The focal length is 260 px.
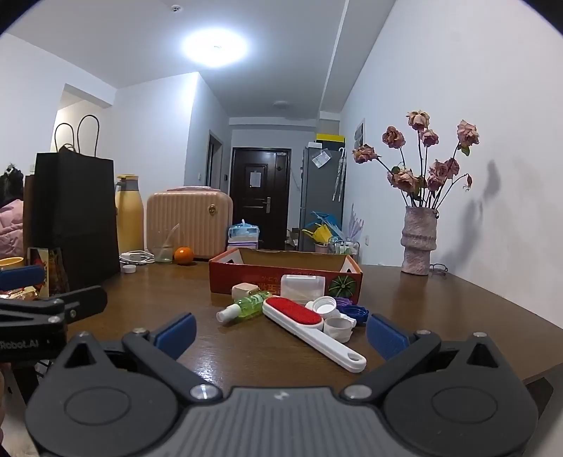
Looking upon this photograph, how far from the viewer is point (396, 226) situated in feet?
5.220

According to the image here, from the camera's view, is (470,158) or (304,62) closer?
(470,158)

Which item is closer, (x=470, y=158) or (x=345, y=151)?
(x=470, y=158)

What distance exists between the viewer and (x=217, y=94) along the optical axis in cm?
351.0

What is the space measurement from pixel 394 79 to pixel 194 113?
2512mm

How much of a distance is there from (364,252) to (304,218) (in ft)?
4.420

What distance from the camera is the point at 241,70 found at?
2.763 metres

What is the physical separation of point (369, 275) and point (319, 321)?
1.531 ft

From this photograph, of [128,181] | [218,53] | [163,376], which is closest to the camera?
[163,376]

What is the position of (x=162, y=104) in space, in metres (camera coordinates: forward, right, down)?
(2.776, -1.595, -1.966)

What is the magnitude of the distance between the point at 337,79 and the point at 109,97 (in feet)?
10.457

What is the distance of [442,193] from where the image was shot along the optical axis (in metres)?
0.988

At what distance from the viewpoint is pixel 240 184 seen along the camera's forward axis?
5112 millimetres

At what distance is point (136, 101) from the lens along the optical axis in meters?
2.762

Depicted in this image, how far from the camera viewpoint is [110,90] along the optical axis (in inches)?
102.79

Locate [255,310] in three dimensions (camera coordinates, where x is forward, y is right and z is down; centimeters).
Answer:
(46.5, -5.2, 10.3)

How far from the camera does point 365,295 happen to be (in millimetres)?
617

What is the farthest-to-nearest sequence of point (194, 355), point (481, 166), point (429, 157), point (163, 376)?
point (429, 157) → point (481, 166) → point (194, 355) → point (163, 376)

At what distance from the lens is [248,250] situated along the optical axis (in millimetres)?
782

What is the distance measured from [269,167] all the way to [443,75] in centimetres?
443.9

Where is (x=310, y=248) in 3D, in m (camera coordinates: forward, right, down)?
(3.543, 0.360, -0.082)

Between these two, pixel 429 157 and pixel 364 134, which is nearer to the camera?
pixel 429 157

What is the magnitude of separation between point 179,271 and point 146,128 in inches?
121.80
